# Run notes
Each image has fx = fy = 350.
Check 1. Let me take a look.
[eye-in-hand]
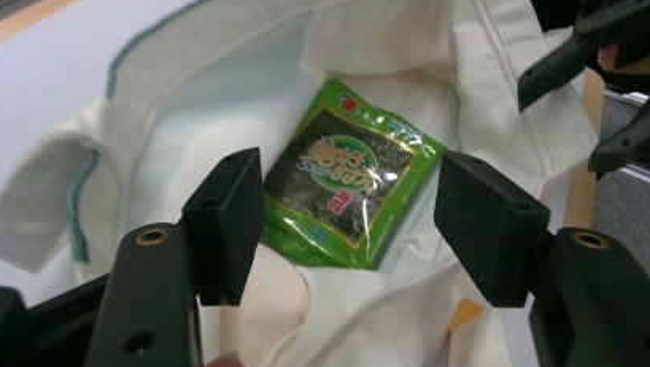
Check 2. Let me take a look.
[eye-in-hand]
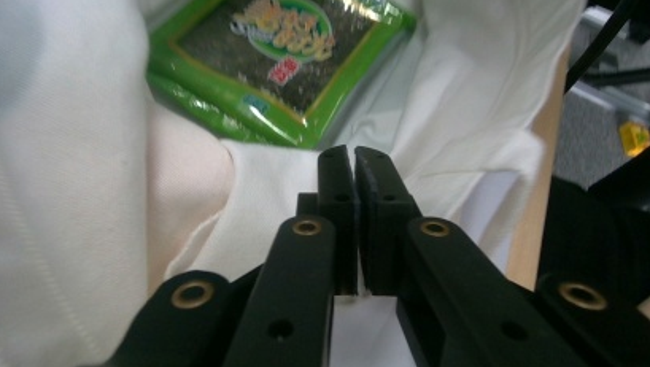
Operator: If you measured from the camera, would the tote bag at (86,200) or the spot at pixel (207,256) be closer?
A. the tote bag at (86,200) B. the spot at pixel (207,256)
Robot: A
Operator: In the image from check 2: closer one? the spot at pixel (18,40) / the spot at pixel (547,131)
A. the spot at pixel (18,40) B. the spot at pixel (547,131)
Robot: A
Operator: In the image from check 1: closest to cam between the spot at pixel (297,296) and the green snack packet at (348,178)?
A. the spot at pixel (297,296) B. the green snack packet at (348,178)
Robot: A
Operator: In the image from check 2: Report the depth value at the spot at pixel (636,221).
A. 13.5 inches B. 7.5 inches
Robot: A
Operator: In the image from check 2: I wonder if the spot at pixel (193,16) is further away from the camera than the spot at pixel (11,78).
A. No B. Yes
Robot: B
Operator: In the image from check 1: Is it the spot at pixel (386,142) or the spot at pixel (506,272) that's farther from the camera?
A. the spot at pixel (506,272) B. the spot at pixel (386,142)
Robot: B
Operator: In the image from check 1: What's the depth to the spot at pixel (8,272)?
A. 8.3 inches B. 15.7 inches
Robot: A
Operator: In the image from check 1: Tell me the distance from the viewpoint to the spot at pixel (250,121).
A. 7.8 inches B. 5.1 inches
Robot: A
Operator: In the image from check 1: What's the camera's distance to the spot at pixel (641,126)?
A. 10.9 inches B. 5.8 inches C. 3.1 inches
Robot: B
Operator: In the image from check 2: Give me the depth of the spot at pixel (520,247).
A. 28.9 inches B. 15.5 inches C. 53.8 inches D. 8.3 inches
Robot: D
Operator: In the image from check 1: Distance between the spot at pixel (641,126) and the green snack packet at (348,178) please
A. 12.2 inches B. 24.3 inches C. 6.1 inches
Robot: C
